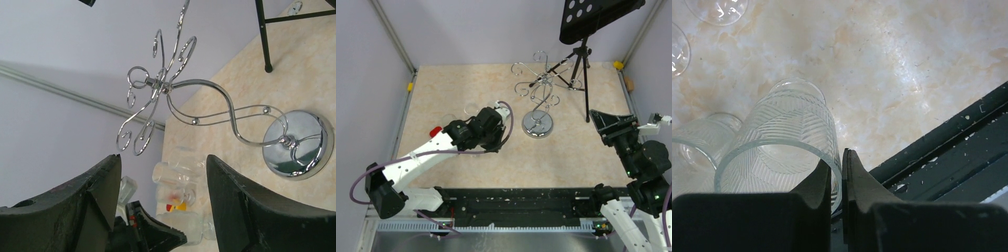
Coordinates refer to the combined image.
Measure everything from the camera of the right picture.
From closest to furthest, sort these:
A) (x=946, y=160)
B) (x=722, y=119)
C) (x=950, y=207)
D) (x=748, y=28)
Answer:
(x=950, y=207), (x=748, y=28), (x=722, y=119), (x=946, y=160)

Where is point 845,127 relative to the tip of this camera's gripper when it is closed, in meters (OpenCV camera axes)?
(0.006, -0.018, 0.158)

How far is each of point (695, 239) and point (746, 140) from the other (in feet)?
0.289

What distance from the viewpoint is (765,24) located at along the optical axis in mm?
261

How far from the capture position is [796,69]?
0.279 metres

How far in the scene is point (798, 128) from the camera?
0.120m

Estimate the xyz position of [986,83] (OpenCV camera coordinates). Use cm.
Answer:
(20.8, -6.0, 31.7)

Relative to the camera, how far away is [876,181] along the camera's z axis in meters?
0.093

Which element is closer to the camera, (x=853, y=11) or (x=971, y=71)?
(x=853, y=11)

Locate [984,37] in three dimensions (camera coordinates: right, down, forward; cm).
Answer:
(19.3, -11.9, 29.9)

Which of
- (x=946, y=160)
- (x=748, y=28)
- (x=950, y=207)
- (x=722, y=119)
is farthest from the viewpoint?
(x=946, y=160)

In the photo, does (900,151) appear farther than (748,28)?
Yes

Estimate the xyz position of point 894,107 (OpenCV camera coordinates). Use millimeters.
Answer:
(75, -25, 309)

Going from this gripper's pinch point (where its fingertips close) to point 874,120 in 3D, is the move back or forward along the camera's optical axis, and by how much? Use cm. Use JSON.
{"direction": "forward", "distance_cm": 16.2}

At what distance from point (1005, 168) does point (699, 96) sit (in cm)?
45.0

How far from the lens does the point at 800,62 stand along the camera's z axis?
278 millimetres

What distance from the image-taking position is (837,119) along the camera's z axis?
0.303 metres

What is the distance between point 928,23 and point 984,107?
0.148 m

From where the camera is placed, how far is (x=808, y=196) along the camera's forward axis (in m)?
0.077

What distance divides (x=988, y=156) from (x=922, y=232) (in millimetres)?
385

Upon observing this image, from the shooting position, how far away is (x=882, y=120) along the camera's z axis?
1.025ft

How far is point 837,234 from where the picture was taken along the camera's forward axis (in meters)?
0.348

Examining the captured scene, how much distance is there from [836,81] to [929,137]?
0.518ft

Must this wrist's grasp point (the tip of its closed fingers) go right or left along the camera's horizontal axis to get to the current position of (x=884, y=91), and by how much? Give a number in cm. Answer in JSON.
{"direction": "right", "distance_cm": 5.8}

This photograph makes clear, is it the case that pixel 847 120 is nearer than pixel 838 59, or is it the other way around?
pixel 838 59

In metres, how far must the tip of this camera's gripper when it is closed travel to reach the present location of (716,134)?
0.134

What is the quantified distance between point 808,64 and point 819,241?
242 millimetres
